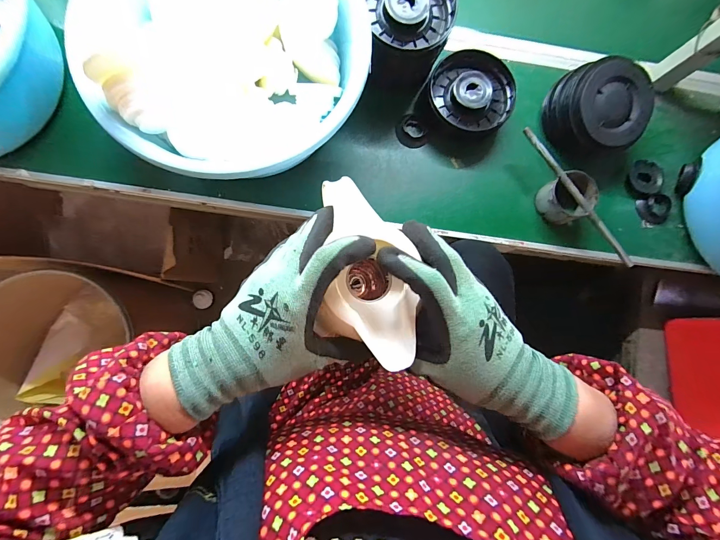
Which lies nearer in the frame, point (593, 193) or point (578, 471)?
point (578, 471)

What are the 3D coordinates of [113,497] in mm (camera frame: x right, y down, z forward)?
(-185, 171, 241)

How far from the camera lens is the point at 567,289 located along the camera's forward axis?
3.186 feet

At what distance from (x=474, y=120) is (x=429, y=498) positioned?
0.54m

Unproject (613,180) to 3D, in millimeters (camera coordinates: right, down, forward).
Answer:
(475, -167, 603)

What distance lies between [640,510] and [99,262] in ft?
4.46

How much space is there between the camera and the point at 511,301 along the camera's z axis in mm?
519

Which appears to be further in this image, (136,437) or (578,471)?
(578,471)

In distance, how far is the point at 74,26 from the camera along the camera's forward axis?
39.4 centimetres

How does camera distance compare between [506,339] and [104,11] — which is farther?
[104,11]

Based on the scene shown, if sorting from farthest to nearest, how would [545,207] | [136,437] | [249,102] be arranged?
[545,207] → [249,102] → [136,437]

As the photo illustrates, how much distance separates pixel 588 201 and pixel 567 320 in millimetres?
604

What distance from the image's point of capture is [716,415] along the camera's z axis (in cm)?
64.7

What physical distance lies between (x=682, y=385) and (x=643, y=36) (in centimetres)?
96.8

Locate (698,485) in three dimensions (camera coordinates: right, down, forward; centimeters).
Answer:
(24.8, 15.8, 23.5)

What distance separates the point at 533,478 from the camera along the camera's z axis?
10.17 inches

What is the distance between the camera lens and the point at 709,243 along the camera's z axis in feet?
1.85

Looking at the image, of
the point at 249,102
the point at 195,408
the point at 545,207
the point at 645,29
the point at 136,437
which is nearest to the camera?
the point at 136,437

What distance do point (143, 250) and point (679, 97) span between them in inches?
55.78

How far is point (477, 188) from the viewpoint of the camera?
56.0 centimetres

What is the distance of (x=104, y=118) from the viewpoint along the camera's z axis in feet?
1.27

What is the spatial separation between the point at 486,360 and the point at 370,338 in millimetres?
91

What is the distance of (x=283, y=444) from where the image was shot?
0.27 metres
